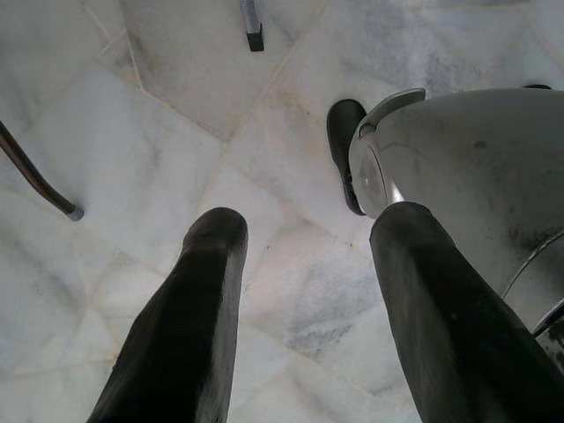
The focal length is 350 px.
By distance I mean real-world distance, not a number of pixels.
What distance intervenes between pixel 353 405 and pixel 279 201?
44.2 cm

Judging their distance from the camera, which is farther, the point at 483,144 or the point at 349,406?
the point at 349,406

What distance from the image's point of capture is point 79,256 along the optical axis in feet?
2.11

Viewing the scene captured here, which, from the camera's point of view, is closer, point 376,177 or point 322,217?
point 376,177

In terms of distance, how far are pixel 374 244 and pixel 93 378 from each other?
2.673ft

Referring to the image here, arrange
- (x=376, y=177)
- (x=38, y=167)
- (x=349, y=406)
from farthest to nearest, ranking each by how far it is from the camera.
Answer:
(x=349, y=406) → (x=38, y=167) → (x=376, y=177)

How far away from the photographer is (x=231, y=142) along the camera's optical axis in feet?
1.88

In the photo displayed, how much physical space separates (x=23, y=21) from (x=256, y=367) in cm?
70.6

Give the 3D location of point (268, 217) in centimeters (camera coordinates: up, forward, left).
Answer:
(-0.4, 60.5, 2.5)

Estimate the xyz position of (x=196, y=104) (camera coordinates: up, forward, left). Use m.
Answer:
(0.176, 0.560, 0.139)

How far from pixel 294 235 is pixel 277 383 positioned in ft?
1.02

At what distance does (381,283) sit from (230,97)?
0.51m

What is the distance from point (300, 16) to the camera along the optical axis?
0.52 meters

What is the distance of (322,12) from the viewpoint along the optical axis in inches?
20.16

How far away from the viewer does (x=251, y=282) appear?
2.096 ft

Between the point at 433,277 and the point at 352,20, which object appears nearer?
the point at 433,277

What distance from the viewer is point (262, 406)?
0.71 m

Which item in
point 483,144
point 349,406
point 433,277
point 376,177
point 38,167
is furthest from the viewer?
point 349,406

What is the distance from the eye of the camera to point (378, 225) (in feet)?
0.33

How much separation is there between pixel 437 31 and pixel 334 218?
321mm

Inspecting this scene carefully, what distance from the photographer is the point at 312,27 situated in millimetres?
518

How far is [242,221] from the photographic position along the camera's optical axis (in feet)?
0.33

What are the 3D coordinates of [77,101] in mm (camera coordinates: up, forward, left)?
(184, 565, 335)
